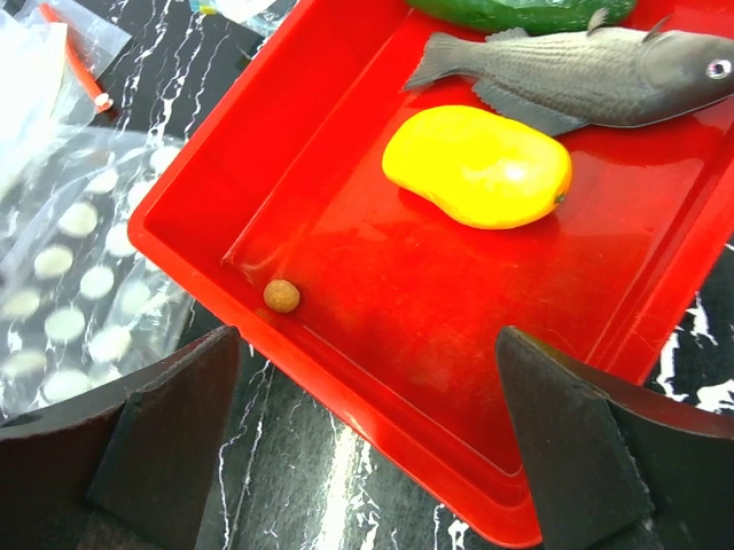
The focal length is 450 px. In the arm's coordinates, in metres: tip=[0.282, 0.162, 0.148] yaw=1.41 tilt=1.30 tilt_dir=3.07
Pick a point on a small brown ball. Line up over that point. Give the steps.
Small brown ball: at (281, 296)
Spot straight below the gripper: (443, 397)
Gap right in the picture ≈ -0.099 m
Gap up in the picture ≈ 0.068 m
Picture right, in the arm's axes = (cos(yaw), sin(yaw)) = (cos(1.41), sin(1.41)) = (0.160, 0.987)
Picture up, in the arm's axes = (-sin(yaw), cos(yaw)) = (-0.987, 0.160)
Move = gap right × picture right + gap up × picture up = -0.099 × (0.160, 0.987) + 0.068 × (-0.987, 0.160) = (-0.083, -0.087) m
Goal = tip + move = (0.282, 0.162) + (-0.083, -0.087) = (0.199, 0.075) m
Distance to move = √((-0.083)² + (-0.087)²) = 0.120 m
Already lined up (within 0.02 m)? 0.120 ≥ 0.02, so no
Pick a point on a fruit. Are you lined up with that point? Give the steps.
Fruit: at (476, 166)
Spot straight below the gripper: (443, 397)
Gap right in the picture ≈ 0.038 m
Gap up in the picture ≈ 0.116 m
Picture right, in the arm's axes = (cos(yaw), sin(yaw)) = (cos(1.41), sin(1.41)) = (0.160, 0.987)
Picture up, in the arm's axes = (-sin(yaw), cos(yaw)) = (-0.987, 0.160)
Move = gap right × picture right + gap up × picture up = 0.038 × (0.160, 0.987) + 0.116 × (-0.987, 0.160) = (-0.108, 0.056) m
Goal = tip + move = (0.282, 0.162) + (-0.108, 0.056) = (0.174, 0.218) m
Distance to move = √((-0.108)² + 0.056²) = 0.122 m
Lined up (within 0.02 m)? 0.122 ≥ 0.02, so no
